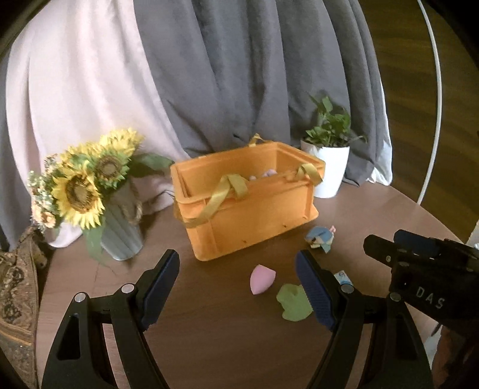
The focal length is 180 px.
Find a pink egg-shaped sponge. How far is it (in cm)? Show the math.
Location: (261, 279)
Edges: (249, 276), (271, 286)
Apparent span = √((271 − 249)² + (286 − 276)²) = 24 px
True span ≈ 3.7 cm
Distance from the camera = focal length × true span ÷ apparent span = 180 × 3.7 ÷ 24 = 27.8 cm
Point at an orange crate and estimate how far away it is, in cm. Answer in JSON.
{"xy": [251, 209], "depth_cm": 32.5}
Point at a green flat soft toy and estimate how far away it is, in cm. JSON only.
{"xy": [293, 302], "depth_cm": 22.1}
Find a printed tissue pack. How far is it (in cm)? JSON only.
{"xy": [342, 276], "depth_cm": 24.4}
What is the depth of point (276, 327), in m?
0.219
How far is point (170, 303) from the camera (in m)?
0.265
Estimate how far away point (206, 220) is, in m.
0.288
